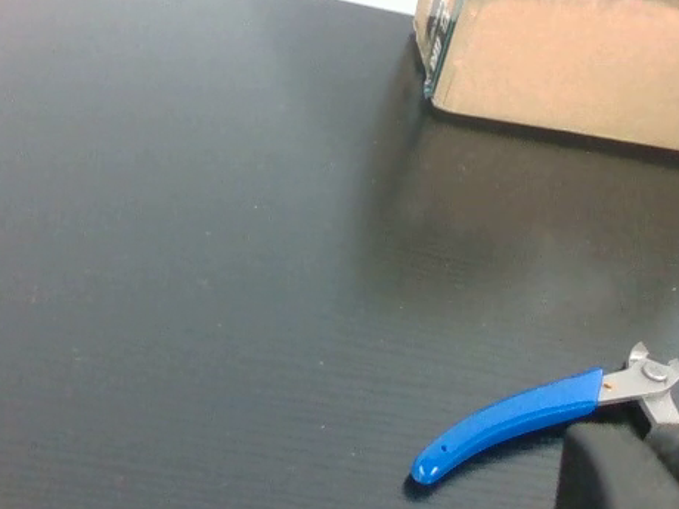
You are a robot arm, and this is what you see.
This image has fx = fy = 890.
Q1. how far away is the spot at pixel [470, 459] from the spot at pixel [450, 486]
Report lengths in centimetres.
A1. 1.4 centimetres

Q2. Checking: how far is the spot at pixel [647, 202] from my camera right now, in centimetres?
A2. 42.2 centimetres

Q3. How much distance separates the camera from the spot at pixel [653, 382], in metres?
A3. 0.302 metres

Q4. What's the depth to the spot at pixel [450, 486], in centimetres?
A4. 26.3 centimetres

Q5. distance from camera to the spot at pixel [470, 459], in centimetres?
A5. 27.4 centimetres

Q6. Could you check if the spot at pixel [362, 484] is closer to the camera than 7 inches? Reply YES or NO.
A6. NO

